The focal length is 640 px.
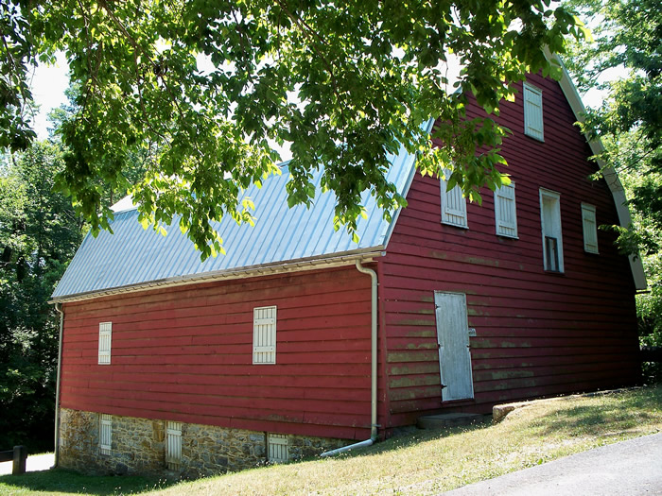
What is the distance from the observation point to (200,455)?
13930mm

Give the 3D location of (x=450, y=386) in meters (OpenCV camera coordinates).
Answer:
(2.18, 2.54, 11.60)

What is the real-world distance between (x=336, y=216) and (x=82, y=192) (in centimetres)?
324

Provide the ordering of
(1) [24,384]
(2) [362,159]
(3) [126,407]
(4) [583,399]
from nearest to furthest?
(2) [362,159]
(4) [583,399]
(3) [126,407]
(1) [24,384]

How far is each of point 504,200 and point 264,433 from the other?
23.1ft

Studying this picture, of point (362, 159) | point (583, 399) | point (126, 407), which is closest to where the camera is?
point (362, 159)

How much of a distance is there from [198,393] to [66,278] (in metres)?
7.88

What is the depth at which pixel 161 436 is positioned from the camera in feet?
49.8

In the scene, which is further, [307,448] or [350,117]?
[307,448]

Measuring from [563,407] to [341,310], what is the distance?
3899mm

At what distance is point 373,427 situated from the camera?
1014 centimetres

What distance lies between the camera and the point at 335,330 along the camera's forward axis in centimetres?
1123

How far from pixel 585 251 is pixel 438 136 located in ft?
33.9

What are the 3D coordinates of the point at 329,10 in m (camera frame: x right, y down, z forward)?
(-0.02, -2.90, 7.78)

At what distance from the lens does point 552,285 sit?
1477 cm

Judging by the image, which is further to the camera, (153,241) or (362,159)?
(153,241)

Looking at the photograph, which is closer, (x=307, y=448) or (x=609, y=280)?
(x=307, y=448)

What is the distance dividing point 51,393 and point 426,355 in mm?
21116

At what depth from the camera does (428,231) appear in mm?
11766

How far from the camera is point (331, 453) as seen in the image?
9859mm

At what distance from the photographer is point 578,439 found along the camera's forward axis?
23.8 feet

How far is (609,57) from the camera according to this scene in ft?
65.3

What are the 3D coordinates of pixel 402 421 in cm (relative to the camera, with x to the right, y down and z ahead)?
(118, 287, 1050)
